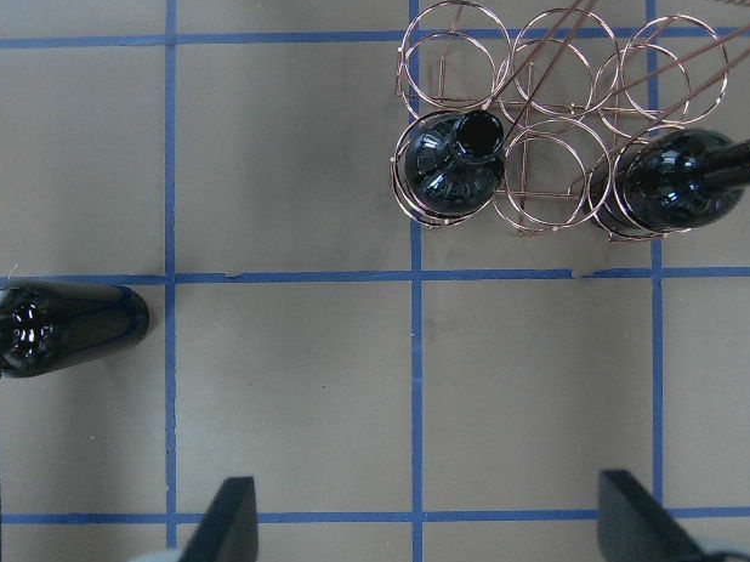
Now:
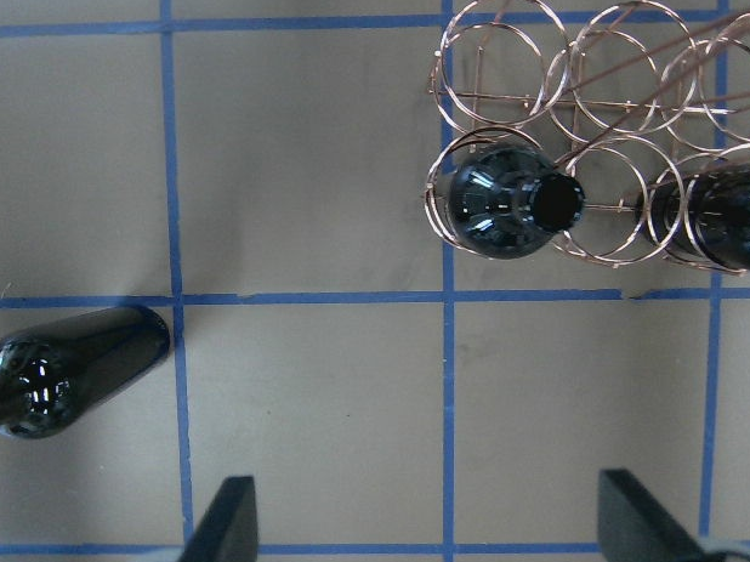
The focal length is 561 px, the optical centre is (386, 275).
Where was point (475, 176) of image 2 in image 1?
[425, 141]
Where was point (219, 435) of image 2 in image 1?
[203, 405]
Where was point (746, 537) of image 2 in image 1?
[699, 504]
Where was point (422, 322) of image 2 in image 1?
[393, 299]
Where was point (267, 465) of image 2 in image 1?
[248, 435]
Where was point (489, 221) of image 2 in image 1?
[440, 177]
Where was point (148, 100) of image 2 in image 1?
[151, 101]
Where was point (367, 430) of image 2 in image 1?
[341, 400]
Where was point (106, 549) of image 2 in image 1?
[91, 518]
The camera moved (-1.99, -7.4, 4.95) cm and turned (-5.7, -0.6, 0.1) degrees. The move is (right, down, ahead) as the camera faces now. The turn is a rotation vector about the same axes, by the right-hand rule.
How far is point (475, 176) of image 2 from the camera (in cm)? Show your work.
Match in image 1: (425, 141)
Lens distortion: small
Corrected for the turn = (425, 141) rotated by (5.7, 0.6, -0.1) degrees = (432, 80)
Parallax in y = 80 − 176 = -96 px
Pixels from centre = 80 − 275 = -195 px
Depth = (focal length × move down − pixels from centre × move ahead) / parallax = (561 × (-7.4) − (-195) × 4.95) / (-96) = (-4151.4 − (-965.25)) / (-96) = -3186.15 / (-96) = 33.2 cm
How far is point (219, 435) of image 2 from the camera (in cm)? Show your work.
Match in image 1: (203, 405)
Lens distortion: small
Corrected for the turn = (203, 405) rotated by (5.7, 0.6, -0.1) degrees = (213, 347)
Parallax in y = 347 − 435 = -88 px
Pixels from centre = 347 − 275 = 72 px
Depth = (focal length × move down − pixels from centre × move ahead) / parallax = (561 × (-7.4) − 72 × 4.95) / (-88) = (-4151.4 − 356.4) / (-88) = -4507.8 / (-88) = 51.2 cm
